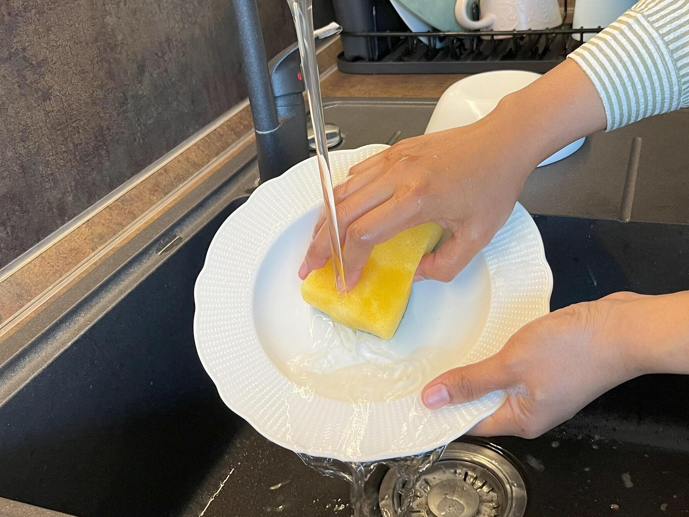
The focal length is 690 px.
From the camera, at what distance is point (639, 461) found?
0.72 meters

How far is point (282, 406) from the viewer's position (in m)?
0.55

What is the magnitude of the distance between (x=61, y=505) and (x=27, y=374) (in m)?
0.12

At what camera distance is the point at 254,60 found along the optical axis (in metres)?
0.71

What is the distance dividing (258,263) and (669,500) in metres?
0.46

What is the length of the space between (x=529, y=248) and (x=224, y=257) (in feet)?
0.92

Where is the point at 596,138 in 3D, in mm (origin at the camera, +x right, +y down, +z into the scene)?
(311, -149, 836)

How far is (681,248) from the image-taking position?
693mm

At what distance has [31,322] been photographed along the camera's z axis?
2.12ft

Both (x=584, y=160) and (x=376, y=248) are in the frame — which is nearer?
(x=376, y=248)

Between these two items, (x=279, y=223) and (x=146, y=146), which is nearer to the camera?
(x=279, y=223)

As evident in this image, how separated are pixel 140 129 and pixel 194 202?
146mm

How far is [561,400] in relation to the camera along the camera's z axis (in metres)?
0.51

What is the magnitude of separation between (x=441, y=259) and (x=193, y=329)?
0.93 ft

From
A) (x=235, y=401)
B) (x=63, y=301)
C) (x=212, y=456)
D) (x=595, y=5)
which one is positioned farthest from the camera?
(x=595, y=5)

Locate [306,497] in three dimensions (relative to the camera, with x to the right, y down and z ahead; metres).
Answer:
(-0.04, 0.25, 0.73)

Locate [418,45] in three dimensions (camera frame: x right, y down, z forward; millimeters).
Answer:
(129, -373, 1183)

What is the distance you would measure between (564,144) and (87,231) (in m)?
0.53

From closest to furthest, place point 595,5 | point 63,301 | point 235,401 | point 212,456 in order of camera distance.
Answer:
point 235,401 → point 63,301 → point 212,456 → point 595,5

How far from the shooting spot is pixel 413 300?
2.16 feet

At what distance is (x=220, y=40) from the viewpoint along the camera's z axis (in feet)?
3.21

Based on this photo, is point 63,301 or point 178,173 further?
point 178,173

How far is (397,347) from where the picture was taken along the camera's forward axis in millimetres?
621
